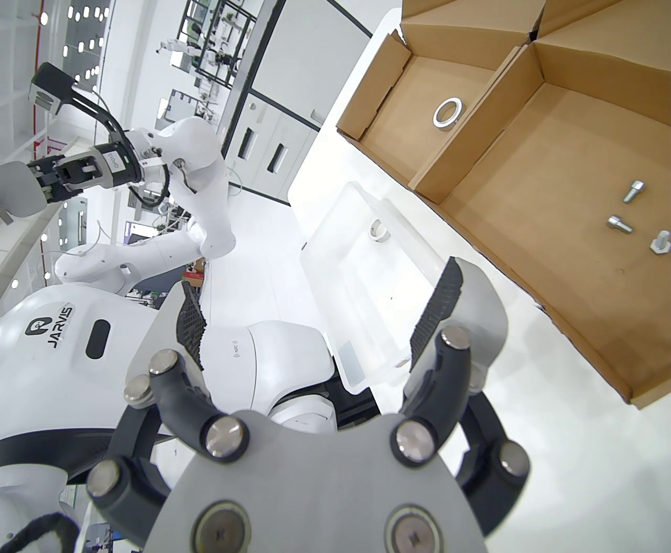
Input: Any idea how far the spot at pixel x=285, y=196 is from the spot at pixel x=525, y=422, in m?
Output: 1.102
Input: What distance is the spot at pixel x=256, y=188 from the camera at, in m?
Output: 1.073
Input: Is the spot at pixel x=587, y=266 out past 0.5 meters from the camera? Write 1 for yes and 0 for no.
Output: 0
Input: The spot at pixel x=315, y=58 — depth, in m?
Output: 0.842
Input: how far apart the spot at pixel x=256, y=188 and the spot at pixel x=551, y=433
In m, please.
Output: 1.109
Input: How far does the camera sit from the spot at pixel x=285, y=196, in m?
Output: 1.158
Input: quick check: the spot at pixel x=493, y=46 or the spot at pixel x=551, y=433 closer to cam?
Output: spot at pixel x=551, y=433
